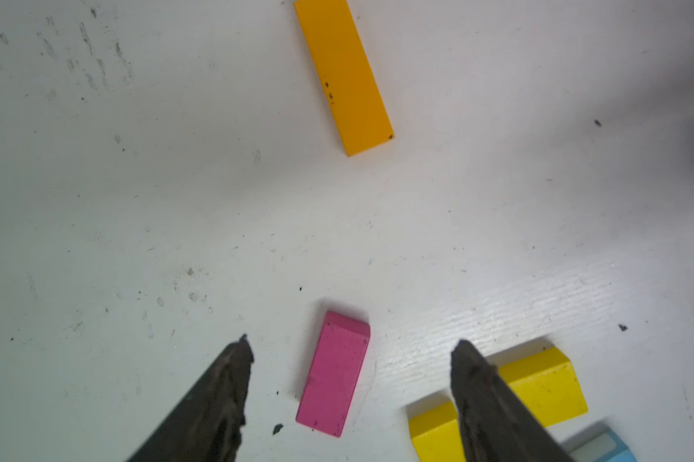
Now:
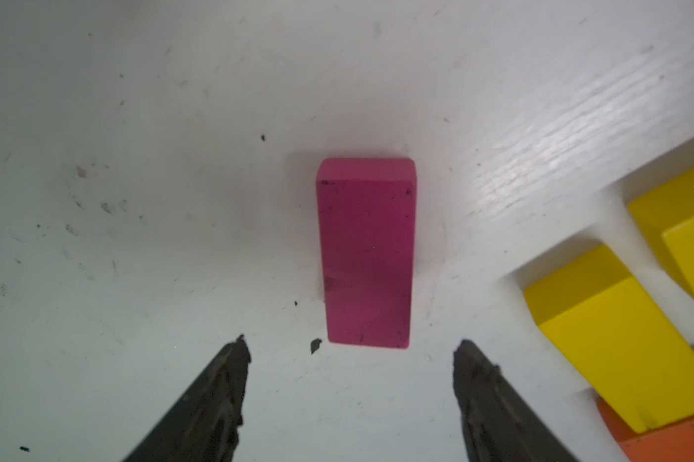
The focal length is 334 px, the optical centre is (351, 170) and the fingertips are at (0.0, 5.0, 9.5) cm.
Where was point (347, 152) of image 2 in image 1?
[340, 310]
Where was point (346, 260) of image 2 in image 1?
[323, 369]
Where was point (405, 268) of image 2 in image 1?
[352, 385]
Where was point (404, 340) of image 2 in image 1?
[339, 433]
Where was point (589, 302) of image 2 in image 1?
[437, 429]
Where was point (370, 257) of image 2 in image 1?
[337, 370]
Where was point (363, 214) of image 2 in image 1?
[341, 345]
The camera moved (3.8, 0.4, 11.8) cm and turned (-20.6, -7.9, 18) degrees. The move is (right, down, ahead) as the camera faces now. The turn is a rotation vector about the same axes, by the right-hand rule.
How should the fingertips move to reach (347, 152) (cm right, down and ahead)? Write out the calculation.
Match in image 1: (340, 310)
Lens distortion: small
Without the rotation = (340, 310) rotated by (20.6, 7.9, -18) degrees = (408, 175)
Disparity in x = 408 - 347 = 61 px
Pixels from centre = 408 - 351 = 57 px
Depth = (focal length · move right - pixels from centre · move ahead) / disparity = (334 · 3.8 - 57 · 11.8) / 61 = (1269.2 - 672.6) / 61 = 596.6 / 61 = 9.8 cm
Right of the camera = (x - centre x) · depth / focal length = (347 - 351) · 9.8 / 334 = -0.1 cm
Down from the camera = (y - centre y) · depth / focal length = (152 - 170) · 9.8 / 334 = -0.5 cm
From the fingertips = (right, down, depth) - fingertips = (-0.1, -0.5, 9.8) - (0.0, 5.0, 9.5) = (-0.1, -5.5, 0.3) cm
Between the fingers? no
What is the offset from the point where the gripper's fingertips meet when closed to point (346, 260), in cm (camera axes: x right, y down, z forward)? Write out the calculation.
Match in image 1: (323, 369)
Lens distortion: small
Without the rotation = (323, 369) rotated by (20.6, 7.9, -18) degrees = (407, 225)
Disparity in x = 407 - 346 = 61 px
Pixels from centre = 407 - 351 = 56 px
Depth = (focal length · move right - pixels from centre · move ahead) / disparity = (334 · 3.8 - 56 · 11.8) / 61 = (1269.2 - 660.8) / 61 = 608.4 / 61 = 10.0 cm
Right of the camera ≈ -0.2 cm
Down from the camera ≈ 2.5 cm
From the fingertips = (right, down, depth) - fingertips = (-0.2, 2.5, 10.0) - (0.0, 5.0, 9.5) = (-0.2, -2.5, 0.5) cm
Between the fingers? no
